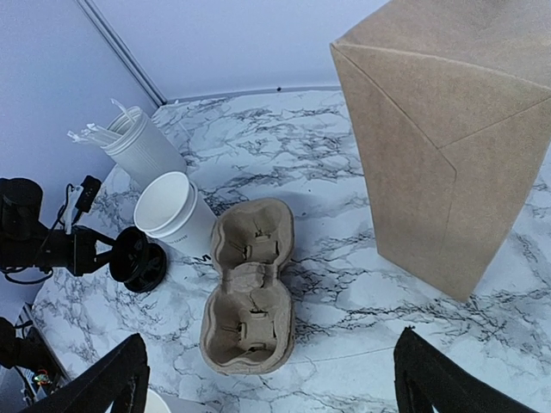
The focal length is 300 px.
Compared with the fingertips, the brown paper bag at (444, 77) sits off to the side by 7.7 cm to the right.
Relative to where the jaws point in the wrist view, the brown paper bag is 9.1 cm up.
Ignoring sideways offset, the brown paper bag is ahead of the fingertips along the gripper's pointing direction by 6.0 cm.
